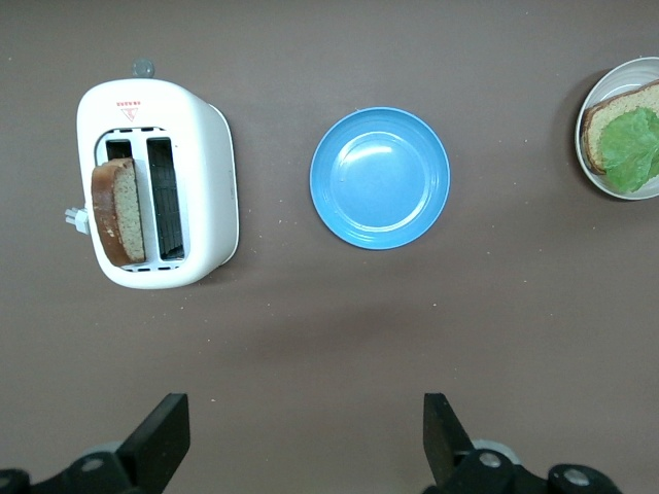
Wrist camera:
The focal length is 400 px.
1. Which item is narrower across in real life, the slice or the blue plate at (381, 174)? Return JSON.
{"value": "slice"}
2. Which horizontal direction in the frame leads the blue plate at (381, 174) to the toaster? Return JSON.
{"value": "left"}
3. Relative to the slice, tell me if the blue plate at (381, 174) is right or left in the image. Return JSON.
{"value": "right"}
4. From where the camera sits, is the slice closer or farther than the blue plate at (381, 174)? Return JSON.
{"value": "closer"}
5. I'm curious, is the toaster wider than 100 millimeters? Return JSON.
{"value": true}
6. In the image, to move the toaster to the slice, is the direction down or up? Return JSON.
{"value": "down"}
